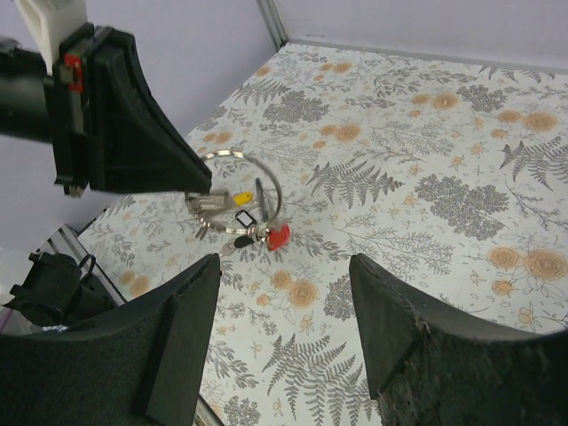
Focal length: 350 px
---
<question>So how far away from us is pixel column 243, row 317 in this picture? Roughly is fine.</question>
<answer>I'd say 0.48 meters.</answer>
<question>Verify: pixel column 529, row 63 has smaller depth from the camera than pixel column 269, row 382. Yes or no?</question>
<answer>no</answer>
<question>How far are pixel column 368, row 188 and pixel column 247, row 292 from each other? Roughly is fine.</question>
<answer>About 0.24 meters.</answer>
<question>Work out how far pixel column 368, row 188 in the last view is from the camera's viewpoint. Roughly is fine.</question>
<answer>I'd estimate 0.54 meters.</answer>
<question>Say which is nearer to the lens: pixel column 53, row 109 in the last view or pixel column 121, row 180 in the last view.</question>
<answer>Pixel column 53, row 109 in the last view is the nearer one.</answer>
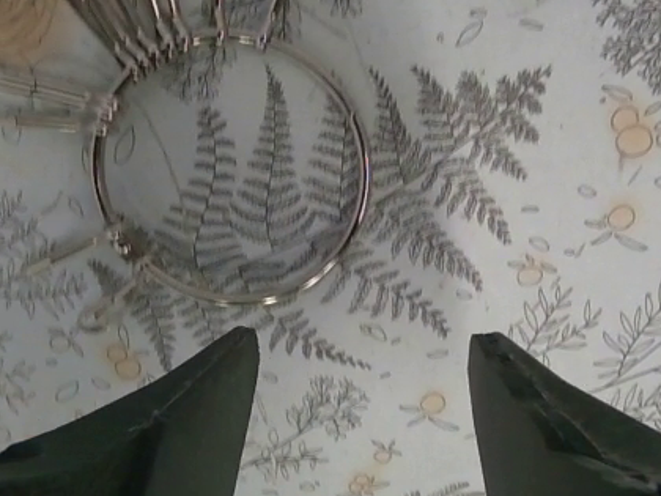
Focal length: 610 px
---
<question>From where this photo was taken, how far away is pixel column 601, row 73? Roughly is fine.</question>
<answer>About 0.18 meters.</answer>
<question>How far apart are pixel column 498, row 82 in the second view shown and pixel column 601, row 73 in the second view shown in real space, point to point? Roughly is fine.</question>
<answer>Roughly 0.03 meters in a straight line.</answer>
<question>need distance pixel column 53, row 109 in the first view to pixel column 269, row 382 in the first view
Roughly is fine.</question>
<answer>0.36 meters or so.</answer>
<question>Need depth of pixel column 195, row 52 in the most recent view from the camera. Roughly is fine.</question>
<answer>I'd estimate 0.18 meters.</answer>
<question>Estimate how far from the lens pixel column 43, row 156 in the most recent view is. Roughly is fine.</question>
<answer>0.20 meters.</answer>
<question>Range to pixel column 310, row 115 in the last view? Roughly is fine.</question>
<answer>Estimated at 0.19 meters.</answer>
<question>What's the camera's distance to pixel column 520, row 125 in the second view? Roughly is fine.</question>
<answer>Looks like 0.18 meters.</answer>
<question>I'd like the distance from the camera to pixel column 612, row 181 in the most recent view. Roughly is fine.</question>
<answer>0.18 meters.</answer>
